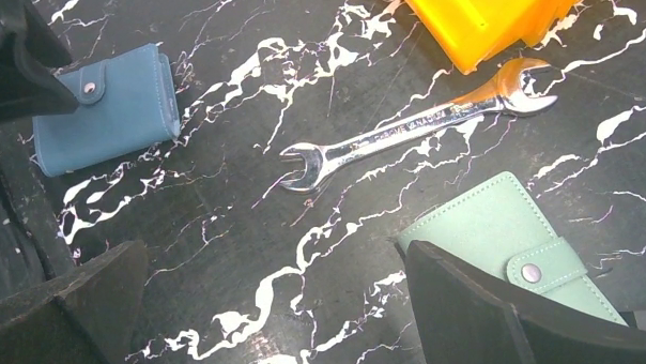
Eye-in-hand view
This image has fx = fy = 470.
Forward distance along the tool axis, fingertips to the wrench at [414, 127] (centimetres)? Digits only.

14.0

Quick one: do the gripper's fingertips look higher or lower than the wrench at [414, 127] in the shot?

Lower

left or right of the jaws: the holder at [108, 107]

left

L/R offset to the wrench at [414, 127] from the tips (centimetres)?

right by 9.6

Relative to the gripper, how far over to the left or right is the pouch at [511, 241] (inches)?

right by 5.1

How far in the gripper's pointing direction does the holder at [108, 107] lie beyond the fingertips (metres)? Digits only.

0.176

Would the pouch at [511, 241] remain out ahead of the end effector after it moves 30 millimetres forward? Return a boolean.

True

